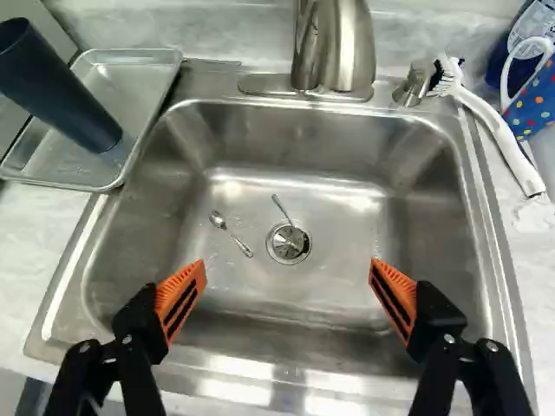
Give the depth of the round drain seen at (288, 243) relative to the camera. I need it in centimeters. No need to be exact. I'd say 51cm.
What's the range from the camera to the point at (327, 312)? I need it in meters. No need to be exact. The depth is 0.45m.
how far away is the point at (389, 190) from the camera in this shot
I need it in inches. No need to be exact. Around 20in.
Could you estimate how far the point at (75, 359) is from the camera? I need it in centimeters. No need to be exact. 9cm.
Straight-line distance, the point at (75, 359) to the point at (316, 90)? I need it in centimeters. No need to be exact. Best guess: 45cm.
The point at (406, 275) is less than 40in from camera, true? yes
